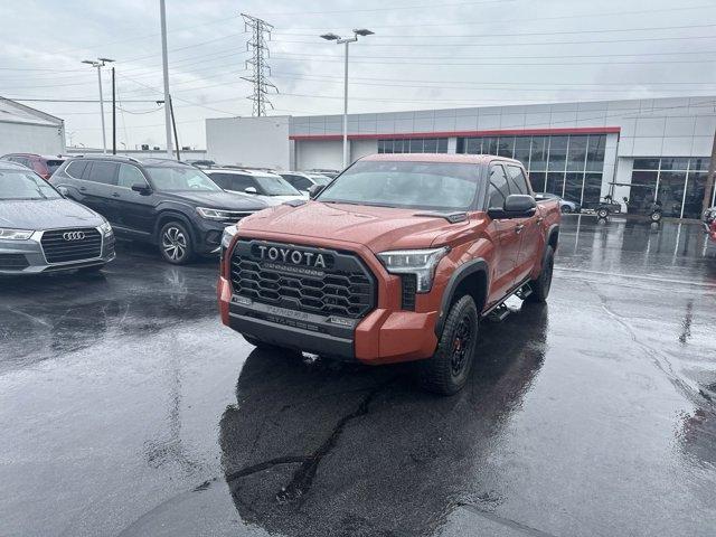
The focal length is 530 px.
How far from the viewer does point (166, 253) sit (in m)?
9.80

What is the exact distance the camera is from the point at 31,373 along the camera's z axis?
4594 millimetres

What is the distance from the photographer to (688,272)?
1162 centimetres

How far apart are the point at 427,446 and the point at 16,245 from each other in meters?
6.19

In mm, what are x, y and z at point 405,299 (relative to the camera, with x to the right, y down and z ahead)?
(345, 223, 3822)

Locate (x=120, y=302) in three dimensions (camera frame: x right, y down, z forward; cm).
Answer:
(-316, 45, 699)

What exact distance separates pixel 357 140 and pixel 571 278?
3416 centimetres

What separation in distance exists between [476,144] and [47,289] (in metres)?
34.0

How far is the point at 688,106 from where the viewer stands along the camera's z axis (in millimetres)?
29938

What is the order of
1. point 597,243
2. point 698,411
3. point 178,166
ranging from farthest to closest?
point 597,243 → point 178,166 → point 698,411

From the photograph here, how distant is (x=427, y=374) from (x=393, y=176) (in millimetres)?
2230

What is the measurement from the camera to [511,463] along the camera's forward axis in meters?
3.45

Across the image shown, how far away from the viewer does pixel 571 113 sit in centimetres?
3334

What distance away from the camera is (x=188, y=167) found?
36.8ft

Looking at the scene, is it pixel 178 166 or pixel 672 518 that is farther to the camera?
pixel 178 166

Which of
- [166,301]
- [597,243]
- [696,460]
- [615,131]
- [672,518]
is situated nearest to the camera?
[672,518]

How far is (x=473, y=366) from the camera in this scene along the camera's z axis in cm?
517

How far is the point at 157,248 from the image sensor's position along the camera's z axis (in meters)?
11.2

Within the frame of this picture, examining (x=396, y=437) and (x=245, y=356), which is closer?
(x=396, y=437)

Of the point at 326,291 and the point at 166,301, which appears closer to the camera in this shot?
the point at 326,291

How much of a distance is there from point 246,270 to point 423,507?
2.27m

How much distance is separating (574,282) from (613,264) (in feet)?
10.5

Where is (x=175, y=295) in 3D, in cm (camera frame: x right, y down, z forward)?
(-260, 39, 747)
